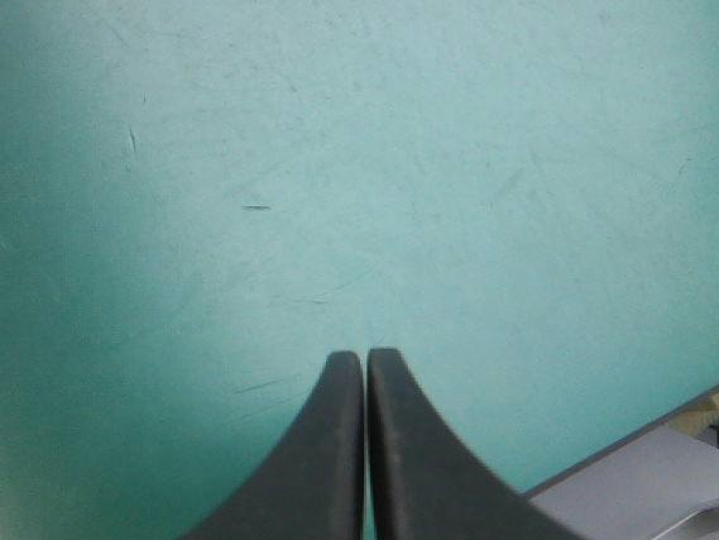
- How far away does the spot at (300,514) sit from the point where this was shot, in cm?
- 6.9 cm
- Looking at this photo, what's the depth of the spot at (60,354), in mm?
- 215 mm
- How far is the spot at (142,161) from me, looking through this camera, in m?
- 0.232 m
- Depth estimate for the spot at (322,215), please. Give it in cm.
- 24.5 cm
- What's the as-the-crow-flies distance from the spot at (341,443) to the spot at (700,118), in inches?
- 11.0 in
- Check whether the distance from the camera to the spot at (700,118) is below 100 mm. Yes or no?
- no
